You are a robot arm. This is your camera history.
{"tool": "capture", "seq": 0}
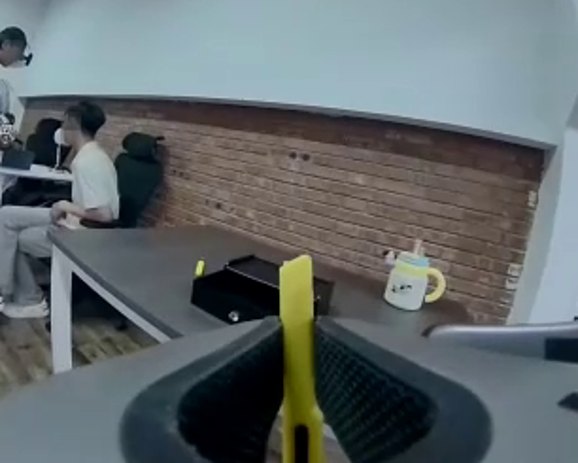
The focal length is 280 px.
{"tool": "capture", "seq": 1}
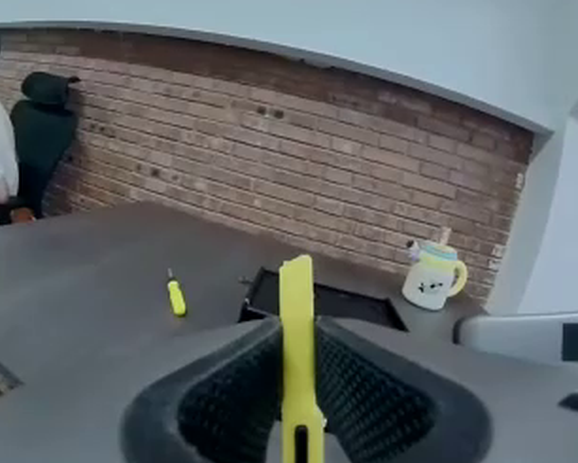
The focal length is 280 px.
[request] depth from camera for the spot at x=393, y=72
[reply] 82.7 centimetres.
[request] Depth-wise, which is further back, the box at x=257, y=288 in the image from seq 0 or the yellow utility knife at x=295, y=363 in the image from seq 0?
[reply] The box.
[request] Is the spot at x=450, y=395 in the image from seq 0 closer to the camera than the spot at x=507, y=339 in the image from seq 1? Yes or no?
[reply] Yes.
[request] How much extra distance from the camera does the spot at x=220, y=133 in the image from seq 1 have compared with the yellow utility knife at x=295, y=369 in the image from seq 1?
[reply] 92.5 centimetres.
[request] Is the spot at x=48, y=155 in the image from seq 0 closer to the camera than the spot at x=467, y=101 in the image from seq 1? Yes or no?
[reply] No.
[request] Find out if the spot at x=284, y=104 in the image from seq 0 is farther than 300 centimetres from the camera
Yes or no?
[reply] No.
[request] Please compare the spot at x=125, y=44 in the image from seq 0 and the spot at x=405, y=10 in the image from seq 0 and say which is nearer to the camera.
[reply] The spot at x=405, y=10 in the image from seq 0.
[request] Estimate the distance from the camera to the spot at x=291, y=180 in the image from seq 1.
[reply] 105.1 centimetres.
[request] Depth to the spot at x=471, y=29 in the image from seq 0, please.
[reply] 86.8 centimetres.
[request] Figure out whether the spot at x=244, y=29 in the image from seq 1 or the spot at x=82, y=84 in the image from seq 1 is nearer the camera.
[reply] The spot at x=244, y=29 in the image from seq 1.
